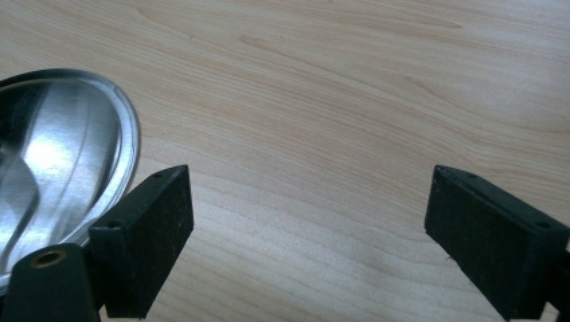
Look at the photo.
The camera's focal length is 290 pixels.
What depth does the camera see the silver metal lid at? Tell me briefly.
The silver metal lid is at a depth of 7 inches.
